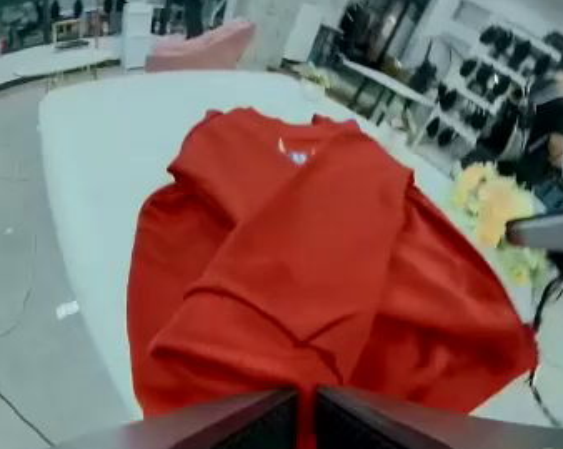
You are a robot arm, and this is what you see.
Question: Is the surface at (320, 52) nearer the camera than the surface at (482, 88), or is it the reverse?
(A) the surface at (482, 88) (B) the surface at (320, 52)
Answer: A

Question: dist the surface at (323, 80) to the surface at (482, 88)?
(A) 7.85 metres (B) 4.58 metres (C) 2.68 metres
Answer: C

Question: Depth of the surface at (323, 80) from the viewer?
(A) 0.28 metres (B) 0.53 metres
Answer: B

